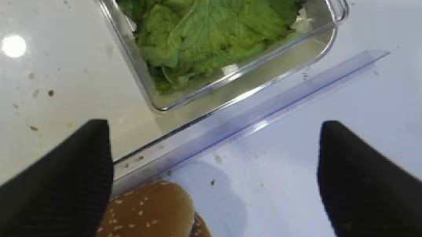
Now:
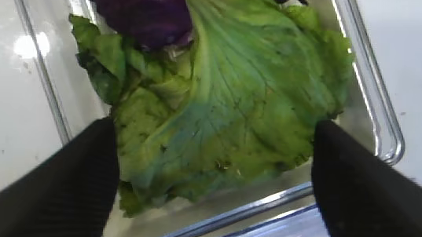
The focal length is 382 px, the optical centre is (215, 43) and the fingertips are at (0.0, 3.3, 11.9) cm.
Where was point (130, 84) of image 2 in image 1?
[148, 4]
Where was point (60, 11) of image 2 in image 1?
out of view
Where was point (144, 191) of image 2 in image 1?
[172, 71]
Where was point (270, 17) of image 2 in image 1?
out of view
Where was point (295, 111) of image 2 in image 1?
[272, 8]
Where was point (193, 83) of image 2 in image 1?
out of view
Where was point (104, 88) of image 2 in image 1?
[130, 8]
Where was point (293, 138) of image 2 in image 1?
[274, 26]
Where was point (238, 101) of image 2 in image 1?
[230, 2]
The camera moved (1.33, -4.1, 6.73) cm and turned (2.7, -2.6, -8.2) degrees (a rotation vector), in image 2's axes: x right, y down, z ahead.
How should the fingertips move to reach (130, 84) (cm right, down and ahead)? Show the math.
Match in image 1: (148, 4)
Lens distortion: small
Without the rotation = (148, 4) rotated by (-2.7, 2.6, 8.2) degrees = (171, 14)
Parallax in y = 14 - 84 = -70 px
Pixels from centre = 14 - 43 = -29 px
Depth = (focal length · move down - pixels from centre · move ahead) / parallax = (382 · (-4.1) - (-29) · 6.73) / (-70) = (-1566.2 - (-195.17)) / (-70) = -1371.03 / (-70) = 19.6 cm
Right of the camera = (x - centre x) · depth / focal length = (130 - 215) · 19.6 / 382 = -4.4 cm
Down from the camera = (y - centre y) · depth / focal length = (84 - 43) · 19.6 / 382 = 2.1 cm
From the fingertips = (right, down, depth) - fingertips = (-4.4, 2.1, 19.6) - (0.0, 3.3, 11.9) = (-4.4, -1.2, 7.7) cm
Between the fingers? no
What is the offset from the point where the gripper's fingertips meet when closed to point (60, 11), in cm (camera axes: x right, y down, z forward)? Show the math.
Match in image 1: out of view, so can't triangulate
Depth ≈ 20.5 cm
Right of the camera = (x - centre x) · depth / focal length = (60 - 215) · 20.5 / 382 = -8.3 cm
Down from the camera = (y - centre y) · depth / focal length = (11 - 43) · 20.5 / 382 = -1.7 cm
From the fingertips = (right, down, depth) - fingertips = (-8.3, -1.7, 20.5) - (0.0, 3.3, 11.9) = (-8.3, -5.0, 8.6) cm
Between the fingers? no
